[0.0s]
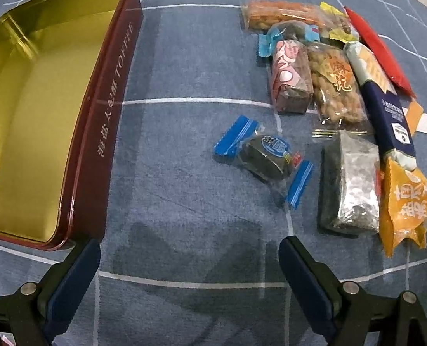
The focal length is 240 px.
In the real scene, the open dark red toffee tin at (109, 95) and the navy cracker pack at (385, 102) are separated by 21.0 cm, point to point.
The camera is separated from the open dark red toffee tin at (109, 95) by 14.3 cm.
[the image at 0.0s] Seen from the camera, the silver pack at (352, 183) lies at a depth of 13.1 cm.
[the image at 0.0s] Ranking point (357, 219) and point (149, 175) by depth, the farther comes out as point (149, 175).
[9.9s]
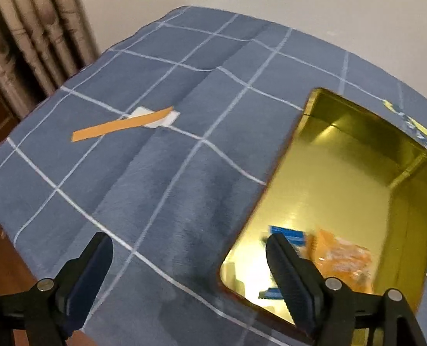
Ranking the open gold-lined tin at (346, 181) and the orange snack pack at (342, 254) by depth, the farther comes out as the open gold-lined tin.
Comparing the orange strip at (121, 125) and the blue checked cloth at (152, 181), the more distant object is the orange strip.
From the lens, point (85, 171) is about 24.3 cm away.
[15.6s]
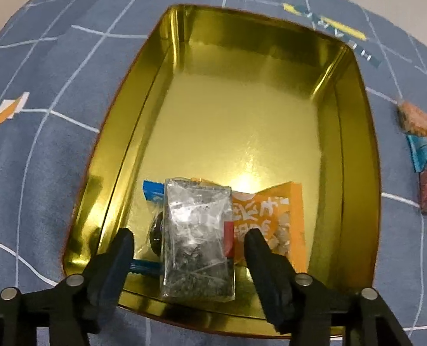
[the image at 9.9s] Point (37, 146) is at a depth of 26.1 cm.
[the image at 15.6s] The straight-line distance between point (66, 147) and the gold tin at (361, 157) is 22.9 cm.
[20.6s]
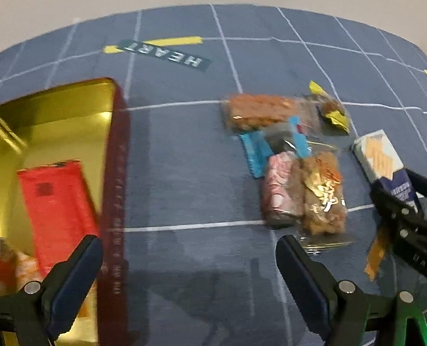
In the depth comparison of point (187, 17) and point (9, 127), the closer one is point (9, 127).
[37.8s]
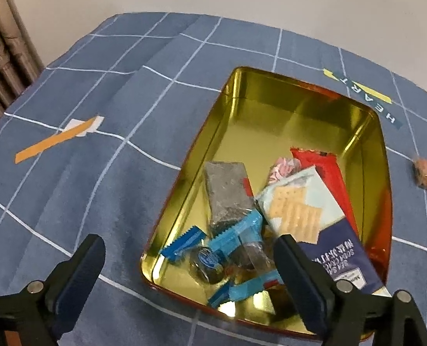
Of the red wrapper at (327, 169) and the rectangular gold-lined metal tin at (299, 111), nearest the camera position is the red wrapper.
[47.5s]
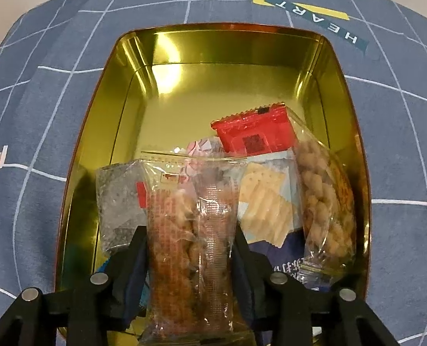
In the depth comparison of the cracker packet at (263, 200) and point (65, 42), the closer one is the cracker packet at (263, 200).
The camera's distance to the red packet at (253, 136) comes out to 16.2 cm.
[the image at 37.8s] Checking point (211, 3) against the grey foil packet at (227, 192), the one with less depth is the grey foil packet at (227, 192).
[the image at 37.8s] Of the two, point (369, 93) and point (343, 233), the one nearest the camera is point (343, 233).
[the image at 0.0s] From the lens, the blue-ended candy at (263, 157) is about 13.9 cm away.
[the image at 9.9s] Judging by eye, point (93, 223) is 20.7 cm from the camera.
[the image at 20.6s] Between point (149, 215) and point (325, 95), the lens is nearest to point (149, 215).
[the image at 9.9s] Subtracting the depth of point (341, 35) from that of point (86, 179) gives -13.9 cm.
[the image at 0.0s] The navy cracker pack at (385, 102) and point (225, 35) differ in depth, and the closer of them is the navy cracker pack at (385, 102).
